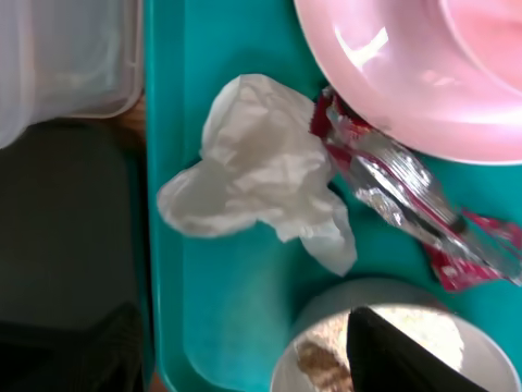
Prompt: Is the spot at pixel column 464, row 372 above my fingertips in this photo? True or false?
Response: False

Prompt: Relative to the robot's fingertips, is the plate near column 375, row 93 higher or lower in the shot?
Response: Higher

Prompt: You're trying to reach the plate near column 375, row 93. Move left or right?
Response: Right

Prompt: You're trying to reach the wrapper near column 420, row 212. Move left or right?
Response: Right

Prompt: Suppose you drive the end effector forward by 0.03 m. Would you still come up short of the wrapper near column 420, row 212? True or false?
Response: True

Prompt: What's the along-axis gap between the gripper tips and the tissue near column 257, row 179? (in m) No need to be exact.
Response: 0.07 m

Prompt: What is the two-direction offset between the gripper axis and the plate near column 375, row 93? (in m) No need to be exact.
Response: Right by 0.06 m, up by 0.04 m

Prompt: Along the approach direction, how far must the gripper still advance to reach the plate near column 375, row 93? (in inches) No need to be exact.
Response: 4 in

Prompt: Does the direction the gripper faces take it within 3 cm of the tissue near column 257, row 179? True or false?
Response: True

